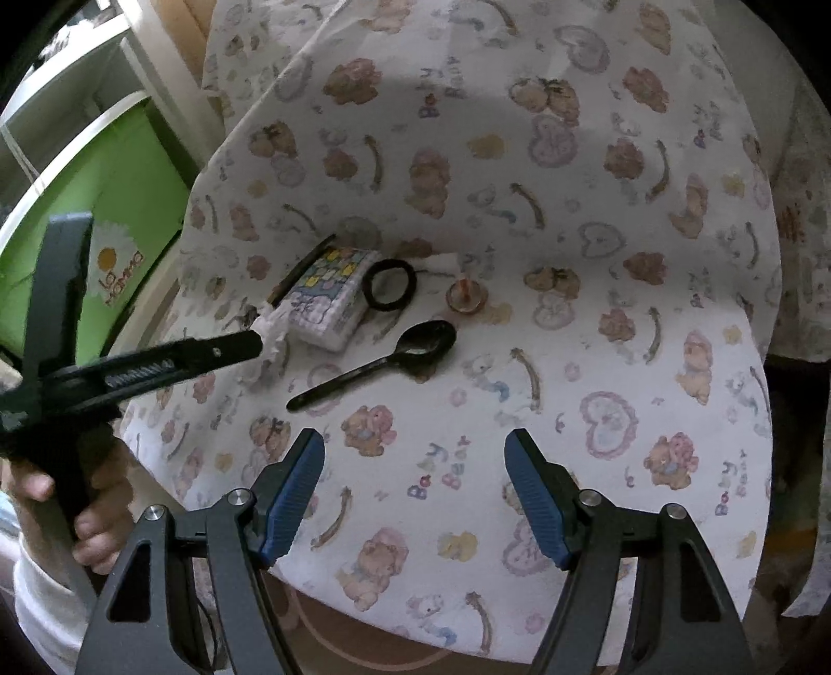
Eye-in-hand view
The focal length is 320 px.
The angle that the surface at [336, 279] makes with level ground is 2°.
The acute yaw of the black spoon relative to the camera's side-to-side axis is 12°.
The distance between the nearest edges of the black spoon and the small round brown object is 0.6 inches.
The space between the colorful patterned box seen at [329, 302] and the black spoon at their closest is 0.6 inches.
